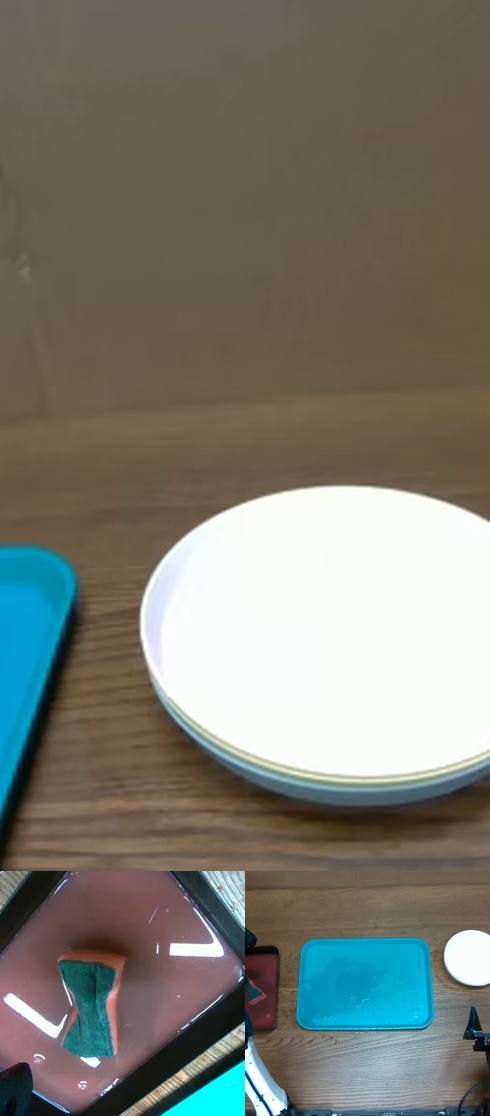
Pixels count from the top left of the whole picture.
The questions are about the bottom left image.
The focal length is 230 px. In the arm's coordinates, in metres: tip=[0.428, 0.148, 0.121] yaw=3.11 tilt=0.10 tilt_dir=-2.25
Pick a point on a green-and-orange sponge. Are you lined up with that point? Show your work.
Green-and-orange sponge: at (92, 1009)
Where the gripper would land: (132, 984)
Offset right in the picture ≈ -0.035 m
Offset up in the picture ≈ -0.013 m
Picture right, in the arm's axes = (cos(yaw), sin(yaw)) = (cos(3.11), sin(3.11)) = (-1.000, 0.032)
Picture up, in the arm's axes = (-sin(yaw), cos(yaw)) = (-0.032, -1.000)
Move = offset right · picture right + offset up · picture up = -0.035 · (-1.000, 0.032) + (-0.013) · (-0.032, -1.000) = (0.035, 0.012) m
Goal = tip + move = (0.428, 0.148) + (0.035, 0.012) = (0.463, 0.160) m
Length of the move = √(0.035² + 0.012²) = 0.037 m
Lined up (within 0.02 m)? 0.037 ≥ 0.02, so no
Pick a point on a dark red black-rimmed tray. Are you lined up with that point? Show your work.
Dark red black-rimmed tray: at (222, 947)
Where the gripper would land: (132, 984)
Offset right in the picture ≈ 0.080 m
Offset up in the picture ≈ 0.035 m
Picture right, in the arm's axes = (cos(yaw), sin(yaw)) = (cos(3.11), sin(3.11)) = (-1.000, 0.032)
Picture up, in the arm's axes = (-sin(yaw), cos(yaw)) = (-0.032, -1.000)
Move = offset right · picture right + offset up · picture up = 0.080 · (-1.000, 0.032) + 0.035 · (-0.032, -1.000) = (-0.081, -0.032) m
Goal = tip + move = (0.428, 0.148) + (-0.081, -0.032) = (0.347, 0.116) m
Length of the move = √((-0.081)² + (-0.032)²) = 0.087 m
Lined up (within 0.02 m)? 0.087 ≥ 0.02, so no
